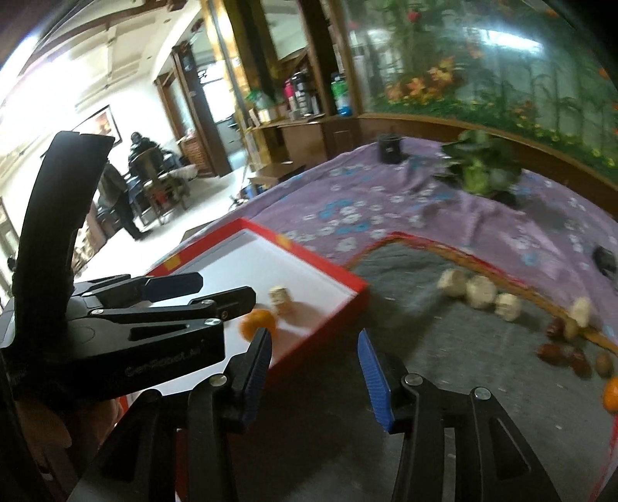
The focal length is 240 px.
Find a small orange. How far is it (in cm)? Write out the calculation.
Position in the image: (260, 317)
Endpoints: (239, 327), (276, 320)
Size in pixels = √((276 - 239)² + (327 - 320)²) = 38 px
Real size ≈ 3.3 cm
Distance from the camera = focal length × real size / size in pixels = 240 × 3.3 / 38 = 20.8 cm
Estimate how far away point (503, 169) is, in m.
0.25
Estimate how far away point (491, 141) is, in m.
0.26
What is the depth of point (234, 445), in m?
0.15
